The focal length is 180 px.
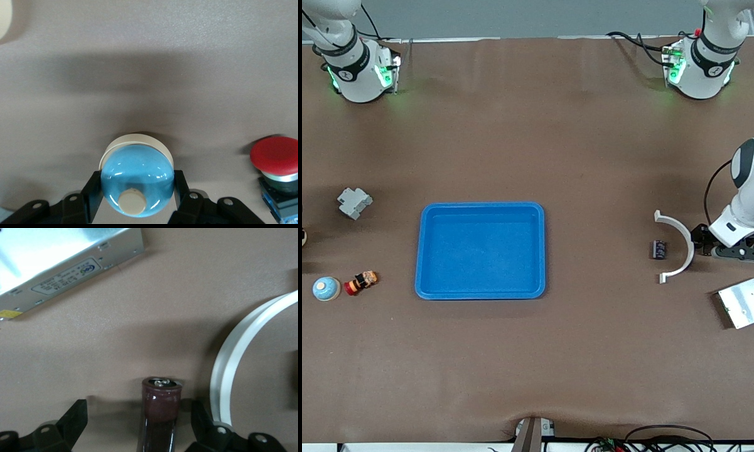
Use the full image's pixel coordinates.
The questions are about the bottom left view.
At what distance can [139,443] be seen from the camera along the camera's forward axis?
137mm

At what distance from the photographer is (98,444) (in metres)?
0.16

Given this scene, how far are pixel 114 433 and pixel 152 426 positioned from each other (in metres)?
0.05

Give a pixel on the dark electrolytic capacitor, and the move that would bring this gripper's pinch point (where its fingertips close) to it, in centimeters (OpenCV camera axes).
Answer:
(161, 408), offset (1.8, -1.7, -4.0)

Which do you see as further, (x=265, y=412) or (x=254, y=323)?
(x=265, y=412)

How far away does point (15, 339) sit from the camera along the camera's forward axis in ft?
0.50

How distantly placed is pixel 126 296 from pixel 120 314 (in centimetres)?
1.6

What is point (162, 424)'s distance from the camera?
0.414 ft

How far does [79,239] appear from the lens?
10.8cm

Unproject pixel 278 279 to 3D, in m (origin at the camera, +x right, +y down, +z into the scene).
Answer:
(0.101, -0.049, 0.142)

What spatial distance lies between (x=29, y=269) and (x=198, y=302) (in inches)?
4.70

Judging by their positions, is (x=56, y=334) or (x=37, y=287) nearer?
(x=37, y=287)

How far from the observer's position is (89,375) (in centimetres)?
15.3

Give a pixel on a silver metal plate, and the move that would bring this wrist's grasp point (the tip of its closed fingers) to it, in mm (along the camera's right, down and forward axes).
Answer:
(60, 260), offset (-45, -112, -55)

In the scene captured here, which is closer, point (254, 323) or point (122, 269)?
point (254, 323)

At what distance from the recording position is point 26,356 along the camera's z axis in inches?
6.05

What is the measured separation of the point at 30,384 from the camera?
0.15 m

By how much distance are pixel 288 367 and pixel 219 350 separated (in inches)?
2.28

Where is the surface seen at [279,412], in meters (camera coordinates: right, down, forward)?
(0.107, 0.058, 0.148)
